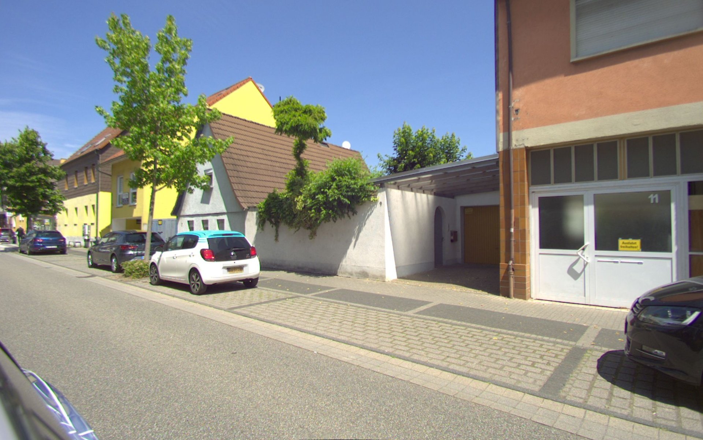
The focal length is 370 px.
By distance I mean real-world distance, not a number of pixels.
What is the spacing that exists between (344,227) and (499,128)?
5100 mm

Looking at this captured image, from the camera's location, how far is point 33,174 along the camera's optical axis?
23.6m

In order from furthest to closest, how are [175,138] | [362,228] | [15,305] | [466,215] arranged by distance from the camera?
[466,215]
[175,138]
[362,228]
[15,305]

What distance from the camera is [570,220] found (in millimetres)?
7662

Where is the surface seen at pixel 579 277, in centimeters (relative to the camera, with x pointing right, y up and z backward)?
(478, -117, -748)

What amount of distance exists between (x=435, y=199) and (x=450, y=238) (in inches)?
68.9

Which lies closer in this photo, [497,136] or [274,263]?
[497,136]

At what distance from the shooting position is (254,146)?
17.6 meters

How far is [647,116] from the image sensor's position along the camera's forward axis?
21.6 feet

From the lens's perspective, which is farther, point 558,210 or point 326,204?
point 326,204

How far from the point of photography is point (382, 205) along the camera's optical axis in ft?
33.7

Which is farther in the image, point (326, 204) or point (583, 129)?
point (326, 204)

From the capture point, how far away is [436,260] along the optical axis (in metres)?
12.5

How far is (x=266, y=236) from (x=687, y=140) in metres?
11.9

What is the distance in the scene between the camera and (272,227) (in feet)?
44.6

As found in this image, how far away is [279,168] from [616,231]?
46.0ft

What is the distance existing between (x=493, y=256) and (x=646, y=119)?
744 cm

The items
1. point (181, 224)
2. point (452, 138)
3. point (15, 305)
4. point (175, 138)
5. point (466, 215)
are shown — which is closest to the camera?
point (15, 305)

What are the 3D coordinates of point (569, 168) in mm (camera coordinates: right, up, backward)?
(4688, 1017, -7657)

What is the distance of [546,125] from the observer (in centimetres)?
764

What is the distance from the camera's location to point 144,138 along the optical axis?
11.4m

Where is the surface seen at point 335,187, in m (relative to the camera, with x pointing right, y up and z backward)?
(-0.28, 0.86, -10.46)

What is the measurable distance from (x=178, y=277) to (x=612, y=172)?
973 cm
